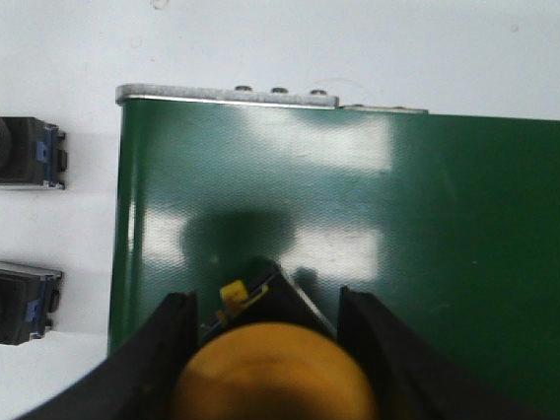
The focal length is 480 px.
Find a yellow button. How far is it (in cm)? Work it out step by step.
Position in the image: (275, 393)
Edges: (173, 397), (373, 397)
Apparent size = 373 − 173 = 200 px
True size ≈ 4.0 cm
Depth = focal length × true size ÷ apparent size = 480 × 4.0 ÷ 200 = 9.6 cm
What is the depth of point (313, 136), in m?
0.173
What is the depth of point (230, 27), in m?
0.247
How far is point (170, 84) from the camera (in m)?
0.244
